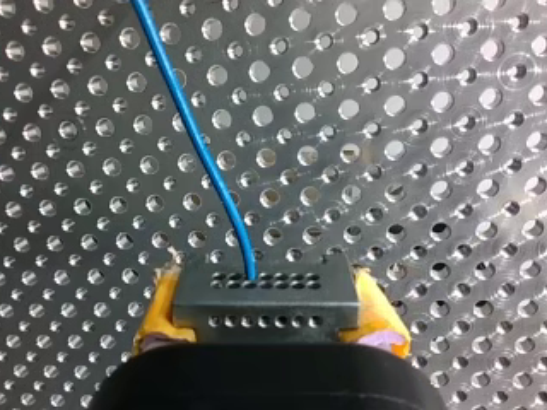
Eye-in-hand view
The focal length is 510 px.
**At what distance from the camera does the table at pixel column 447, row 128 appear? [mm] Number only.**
235

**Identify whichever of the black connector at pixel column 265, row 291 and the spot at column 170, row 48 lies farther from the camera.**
spot at column 170, row 48

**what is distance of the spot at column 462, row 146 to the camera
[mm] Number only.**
236

